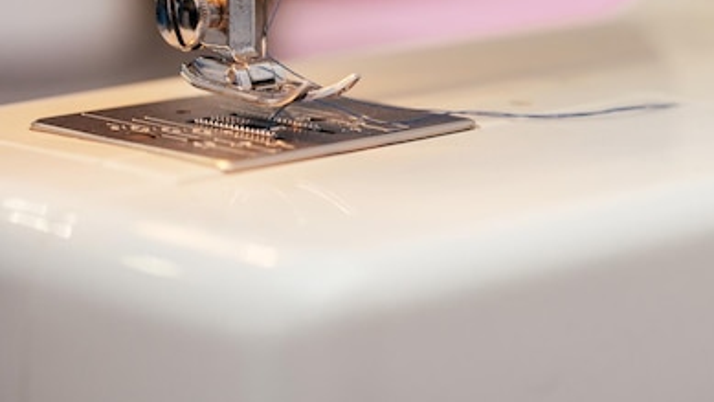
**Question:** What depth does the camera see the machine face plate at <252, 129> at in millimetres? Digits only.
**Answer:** 580

